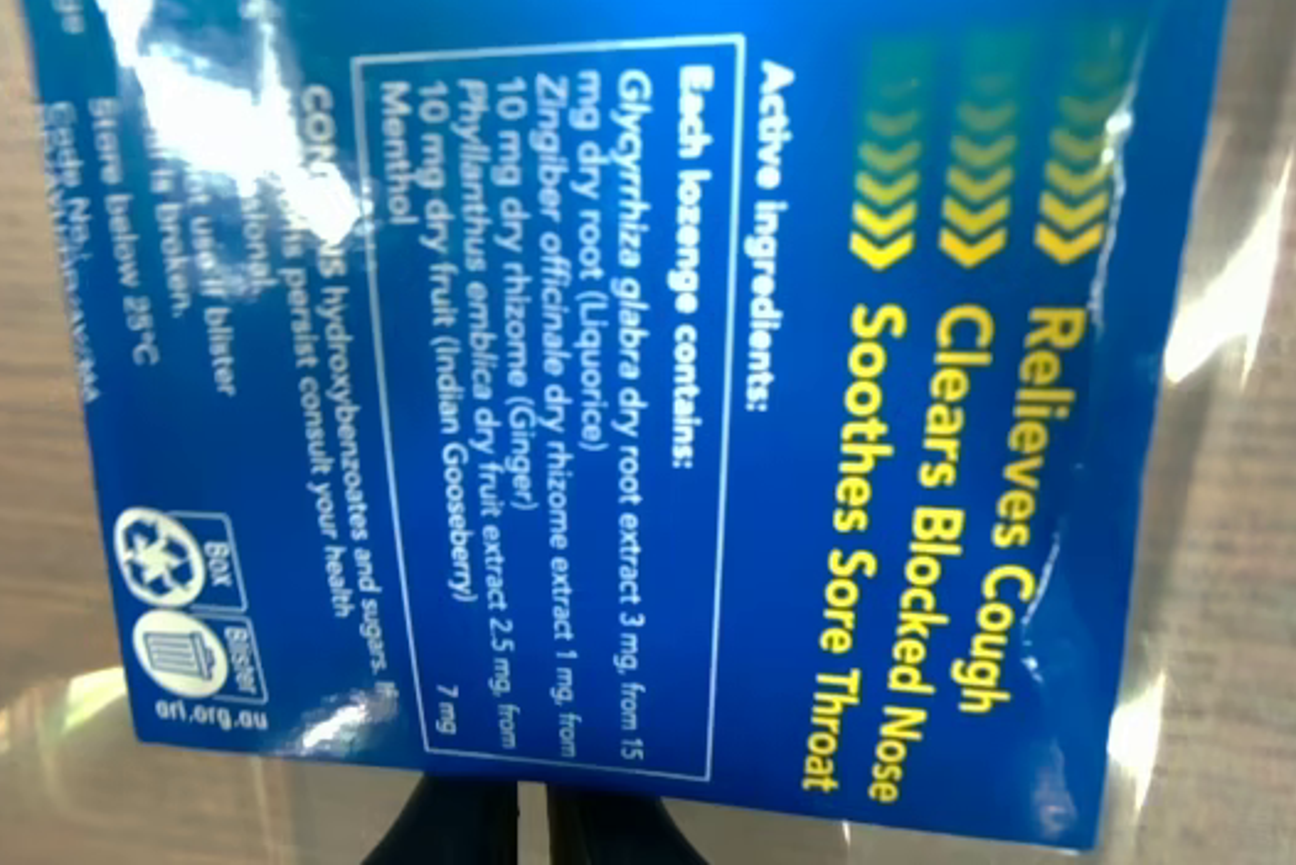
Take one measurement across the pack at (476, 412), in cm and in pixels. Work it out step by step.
Physical span ~ 7.9 cm
Edges: (87, 412), (1151, 412)
Span in the image = 1151 - 87 = 1064 px
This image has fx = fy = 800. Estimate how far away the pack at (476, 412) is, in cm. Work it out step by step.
Distance from the camera = focal length * physical span / span in the image = 800 * 7.9 / 1064 = 5.9 cm
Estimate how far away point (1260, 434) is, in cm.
8.7
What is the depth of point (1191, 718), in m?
0.10
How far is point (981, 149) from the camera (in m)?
0.05
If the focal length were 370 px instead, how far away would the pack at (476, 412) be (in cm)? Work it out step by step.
Distance from the camera = focal length * physical span / span in the image = 370 * 7.9 / 1064 = 2.7 cm
